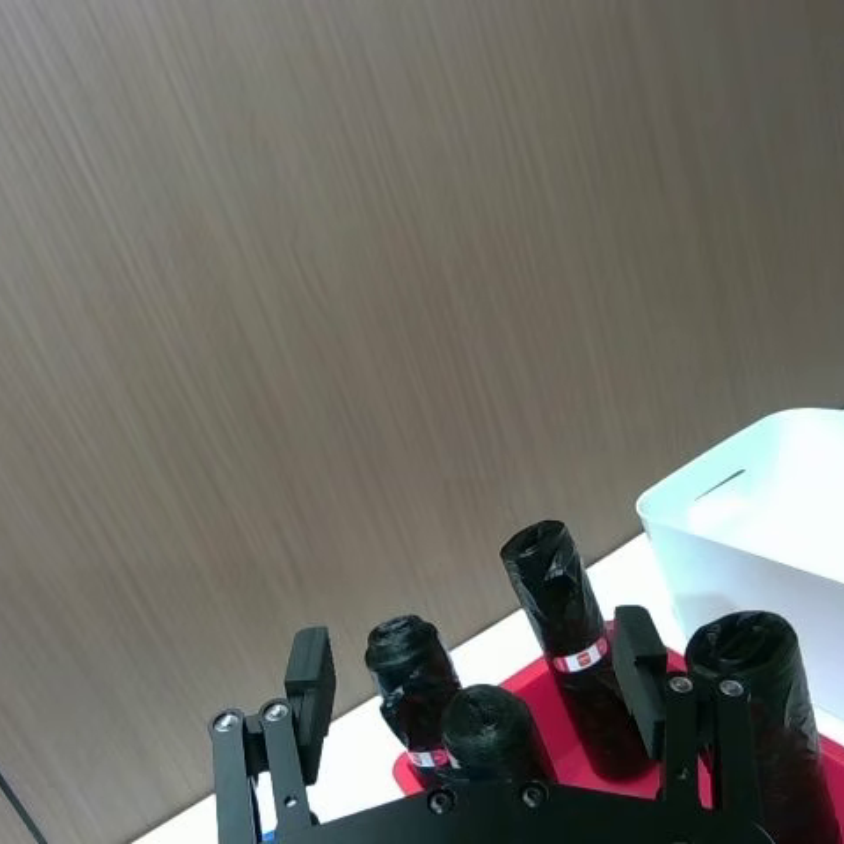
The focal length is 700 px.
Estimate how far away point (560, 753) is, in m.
0.455
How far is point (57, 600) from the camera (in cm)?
47.2
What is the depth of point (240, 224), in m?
0.492
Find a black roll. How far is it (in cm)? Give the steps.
Location: (489, 734)
Opposite edges: (443, 734), (538, 734)
Size in the image = 538 − 443 = 95 px
Real size ≈ 3.9 cm
Distance = focal length × real size / size in the image = 700 × 3.9 / 95 = 28.7 cm
